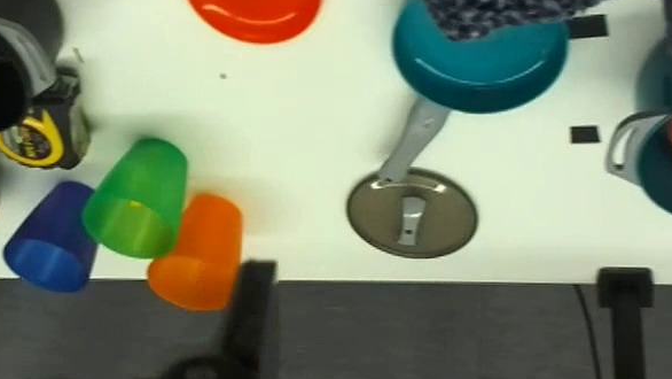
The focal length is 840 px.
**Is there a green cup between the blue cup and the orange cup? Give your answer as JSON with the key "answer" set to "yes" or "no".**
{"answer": "yes"}

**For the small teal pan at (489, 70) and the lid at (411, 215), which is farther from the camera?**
The lid.

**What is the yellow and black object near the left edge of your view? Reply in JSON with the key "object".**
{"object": "tape measure"}

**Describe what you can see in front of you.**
I'm looking at a white table with various kitchen items on it, including a teal pan, a round lid, some colourful cups and part of a red dish. A dark speckled fabric-like item is at the top, and a few other things are partly visible at the sides. Below the table edge there is a grey floor.

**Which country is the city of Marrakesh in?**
Morocco

